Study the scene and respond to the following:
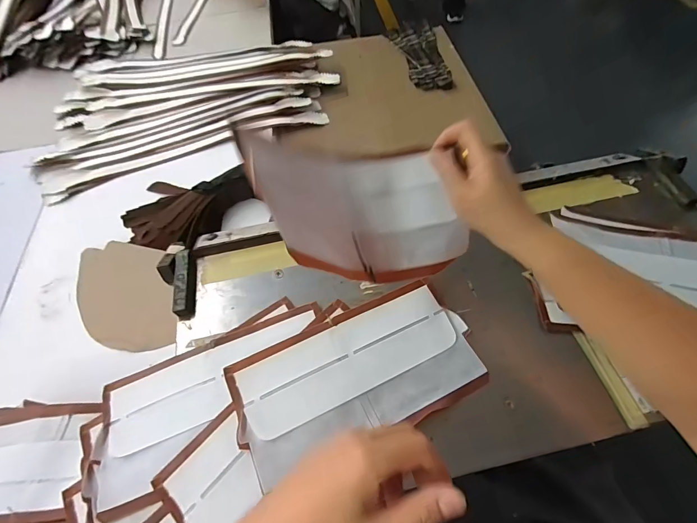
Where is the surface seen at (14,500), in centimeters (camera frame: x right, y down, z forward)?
(-31.6, 22.6, 34.3)

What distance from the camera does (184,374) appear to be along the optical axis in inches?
14.41

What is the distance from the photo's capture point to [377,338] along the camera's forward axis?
36.8 cm

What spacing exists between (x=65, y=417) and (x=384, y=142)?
2.272 ft

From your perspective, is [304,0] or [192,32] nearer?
[192,32]

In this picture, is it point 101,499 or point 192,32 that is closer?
point 101,499

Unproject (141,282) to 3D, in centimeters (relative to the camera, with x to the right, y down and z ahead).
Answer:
(-32.9, 3.3, 57.7)

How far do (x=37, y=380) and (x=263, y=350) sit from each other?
374 mm

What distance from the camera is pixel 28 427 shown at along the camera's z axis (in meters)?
0.399

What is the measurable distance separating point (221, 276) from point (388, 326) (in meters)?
0.206

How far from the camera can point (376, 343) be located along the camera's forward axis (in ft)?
1.199

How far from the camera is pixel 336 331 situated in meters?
0.367

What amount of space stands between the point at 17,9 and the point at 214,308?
1.136 metres

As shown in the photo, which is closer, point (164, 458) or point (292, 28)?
point (164, 458)

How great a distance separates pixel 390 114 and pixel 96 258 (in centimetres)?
64.3

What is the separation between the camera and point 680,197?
17.75 inches

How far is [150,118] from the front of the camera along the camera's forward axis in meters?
0.825

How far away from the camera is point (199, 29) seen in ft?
3.187

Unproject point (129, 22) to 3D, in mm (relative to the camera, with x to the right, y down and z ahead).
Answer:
(-608, -664, 1010)

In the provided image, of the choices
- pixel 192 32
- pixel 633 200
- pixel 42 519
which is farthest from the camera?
pixel 192 32

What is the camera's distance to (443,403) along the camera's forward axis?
334mm

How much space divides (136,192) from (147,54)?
0.515 metres

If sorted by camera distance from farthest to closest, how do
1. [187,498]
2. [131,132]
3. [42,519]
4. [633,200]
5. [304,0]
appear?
[304,0], [131,132], [633,200], [42,519], [187,498]
